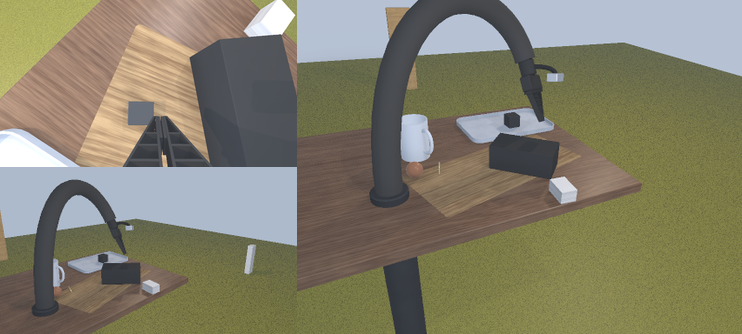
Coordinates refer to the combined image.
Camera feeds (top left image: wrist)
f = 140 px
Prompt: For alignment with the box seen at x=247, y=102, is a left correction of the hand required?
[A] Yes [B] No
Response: [B] No

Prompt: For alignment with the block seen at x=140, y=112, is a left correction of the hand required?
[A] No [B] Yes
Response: [B] Yes

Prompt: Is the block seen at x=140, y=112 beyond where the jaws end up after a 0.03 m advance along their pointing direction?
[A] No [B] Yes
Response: [B] Yes

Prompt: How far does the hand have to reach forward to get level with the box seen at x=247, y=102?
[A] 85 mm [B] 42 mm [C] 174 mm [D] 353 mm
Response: [B] 42 mm

